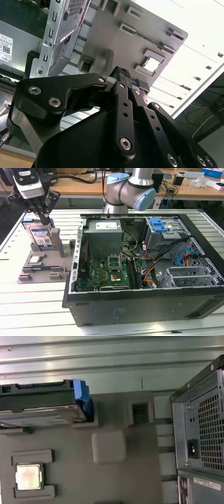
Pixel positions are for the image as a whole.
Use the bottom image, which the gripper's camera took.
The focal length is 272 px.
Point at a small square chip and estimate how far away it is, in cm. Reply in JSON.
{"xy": [29, 477], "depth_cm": 35.4}
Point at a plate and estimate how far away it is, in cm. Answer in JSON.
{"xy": [100, 482], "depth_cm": 36.8}
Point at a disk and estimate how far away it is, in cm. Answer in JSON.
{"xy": [18, 406], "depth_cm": 22.3}
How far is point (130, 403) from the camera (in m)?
0.336
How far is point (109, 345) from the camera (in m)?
0.383
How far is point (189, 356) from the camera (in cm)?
38.5
